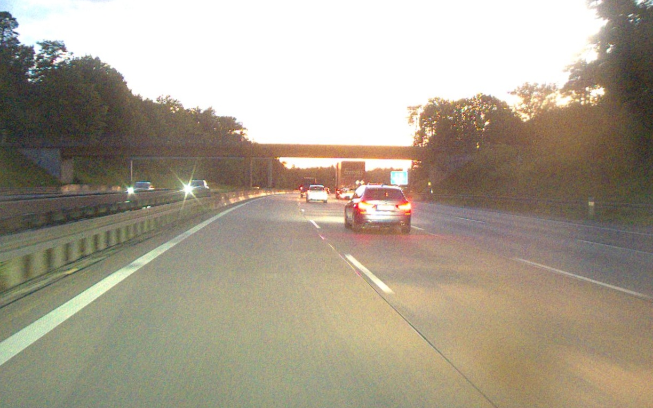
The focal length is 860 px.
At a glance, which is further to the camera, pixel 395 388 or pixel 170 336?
pixel 170 336

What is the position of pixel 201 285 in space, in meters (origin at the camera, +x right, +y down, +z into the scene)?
(-1.80, 1.11, 12.37)

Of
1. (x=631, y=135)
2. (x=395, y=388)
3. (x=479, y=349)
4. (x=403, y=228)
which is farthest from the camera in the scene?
(x=631, y=135)

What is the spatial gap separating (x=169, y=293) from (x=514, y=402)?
20.9 ft

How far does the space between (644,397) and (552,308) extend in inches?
176

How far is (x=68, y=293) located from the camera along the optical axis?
11137 millimetres

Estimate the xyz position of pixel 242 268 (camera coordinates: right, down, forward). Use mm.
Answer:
(-1450, 1051, 14855)

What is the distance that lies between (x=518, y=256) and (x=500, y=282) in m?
5.17

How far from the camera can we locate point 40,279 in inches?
501

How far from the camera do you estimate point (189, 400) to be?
5891 mm

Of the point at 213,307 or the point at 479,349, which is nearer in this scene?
the point at 479,349

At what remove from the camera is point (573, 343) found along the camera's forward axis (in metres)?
8.43

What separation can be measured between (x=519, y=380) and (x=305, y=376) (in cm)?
166

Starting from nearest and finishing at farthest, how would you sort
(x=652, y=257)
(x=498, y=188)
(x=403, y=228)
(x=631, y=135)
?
(x=652, y=257) < (x=403, y=228) < (x=631, y=135) < (x=498, y=188)

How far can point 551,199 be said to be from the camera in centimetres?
5347

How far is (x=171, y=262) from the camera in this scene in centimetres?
1574

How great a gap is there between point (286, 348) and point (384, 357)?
919mm

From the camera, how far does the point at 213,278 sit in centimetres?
1321

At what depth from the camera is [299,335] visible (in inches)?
336

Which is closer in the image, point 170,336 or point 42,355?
point 42,355

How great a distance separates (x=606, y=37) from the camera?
232 feet

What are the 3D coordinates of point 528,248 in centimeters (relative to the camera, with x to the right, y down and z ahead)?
(486, 102, 2107)

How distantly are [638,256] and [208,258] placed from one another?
948cm
